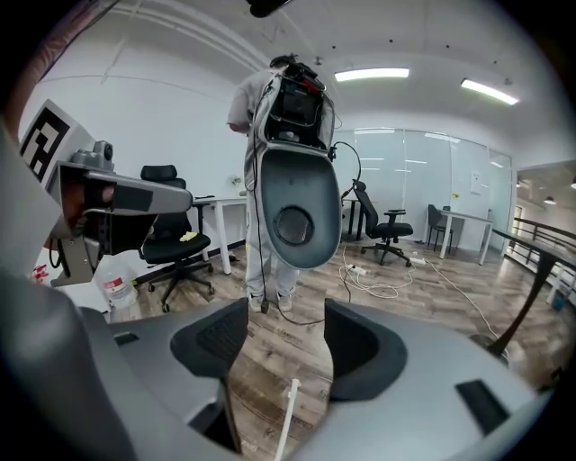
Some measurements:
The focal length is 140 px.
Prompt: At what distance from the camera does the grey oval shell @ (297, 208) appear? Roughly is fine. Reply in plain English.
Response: Its depth is about 0.5 metres.

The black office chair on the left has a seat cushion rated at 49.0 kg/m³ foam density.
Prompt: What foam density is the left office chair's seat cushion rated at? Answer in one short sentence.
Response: The seat cushion is rated at a foam density of 49.0 kg/m³.

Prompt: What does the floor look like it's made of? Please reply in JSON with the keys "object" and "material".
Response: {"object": "floor", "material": "wood or wood-look planks"}

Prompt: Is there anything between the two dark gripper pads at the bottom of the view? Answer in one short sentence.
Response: No, the gripper is open and isn't holding anything.

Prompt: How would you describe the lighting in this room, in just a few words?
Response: Bright, from white ceiling lights

